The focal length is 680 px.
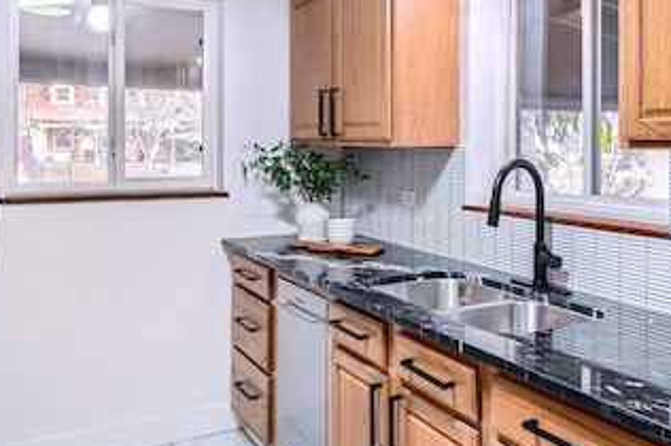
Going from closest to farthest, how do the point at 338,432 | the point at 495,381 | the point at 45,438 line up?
the point at 495,381, the point at 338,432, the point at 45,438

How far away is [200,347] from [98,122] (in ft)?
3.84

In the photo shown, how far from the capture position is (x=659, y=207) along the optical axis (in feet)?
6.91

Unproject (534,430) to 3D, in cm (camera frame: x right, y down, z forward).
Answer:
(44, 44, 152)

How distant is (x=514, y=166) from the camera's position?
220cm

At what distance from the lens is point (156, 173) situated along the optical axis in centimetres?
333

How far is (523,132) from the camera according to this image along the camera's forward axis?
272 cm

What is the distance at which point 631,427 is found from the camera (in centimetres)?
126

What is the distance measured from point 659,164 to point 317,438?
1.53 metres

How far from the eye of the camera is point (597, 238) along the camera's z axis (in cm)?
214

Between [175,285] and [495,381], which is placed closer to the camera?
[495,381]

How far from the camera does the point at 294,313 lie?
2.71m

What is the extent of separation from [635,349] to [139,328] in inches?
92.0

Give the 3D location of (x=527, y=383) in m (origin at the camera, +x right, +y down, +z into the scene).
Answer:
(0.43, 0.35, 1.52)

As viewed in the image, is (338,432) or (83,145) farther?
(83,145)

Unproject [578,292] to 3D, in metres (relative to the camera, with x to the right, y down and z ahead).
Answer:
(0.79, 0.22, 2.20)

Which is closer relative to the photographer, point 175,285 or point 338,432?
point 338,432

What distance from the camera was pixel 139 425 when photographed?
3.33 metres

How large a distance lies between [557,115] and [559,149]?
132 millimetres

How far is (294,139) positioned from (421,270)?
1193mm

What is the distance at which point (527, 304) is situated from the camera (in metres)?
2.19

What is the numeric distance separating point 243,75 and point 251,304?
112 centimetres

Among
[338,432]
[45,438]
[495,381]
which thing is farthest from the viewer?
[45,438]
